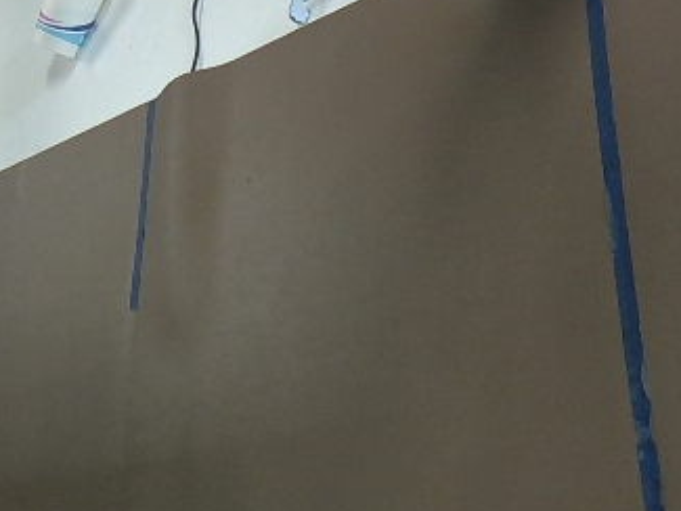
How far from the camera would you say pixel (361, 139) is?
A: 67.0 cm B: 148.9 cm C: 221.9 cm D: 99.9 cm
A: 67.0 cm
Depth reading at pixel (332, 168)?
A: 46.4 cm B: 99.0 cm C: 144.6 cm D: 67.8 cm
D: 67.8 cm
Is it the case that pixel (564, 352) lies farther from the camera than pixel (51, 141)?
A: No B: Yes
A: No
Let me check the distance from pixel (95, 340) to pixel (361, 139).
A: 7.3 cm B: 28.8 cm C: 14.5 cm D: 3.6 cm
B: 28.8 cm
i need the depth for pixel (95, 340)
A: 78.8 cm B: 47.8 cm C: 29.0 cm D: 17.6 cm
A: 78.8 cm
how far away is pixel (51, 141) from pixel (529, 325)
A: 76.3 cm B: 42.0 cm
A: 76.3 cm
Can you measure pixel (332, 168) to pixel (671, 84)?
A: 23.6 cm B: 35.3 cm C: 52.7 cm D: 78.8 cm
A: 23.6 cm
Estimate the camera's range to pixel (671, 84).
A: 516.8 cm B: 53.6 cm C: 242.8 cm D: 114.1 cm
B: 53.6 cm
